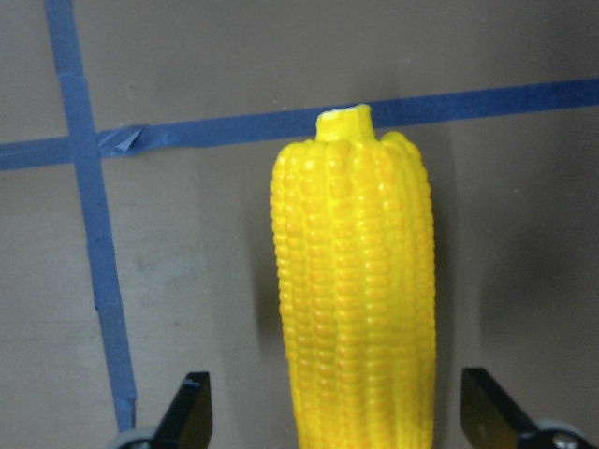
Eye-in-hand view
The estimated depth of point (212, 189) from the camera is 16.5 cm.
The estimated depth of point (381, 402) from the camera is 13.2 cm.
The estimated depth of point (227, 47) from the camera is 15.7 cm.
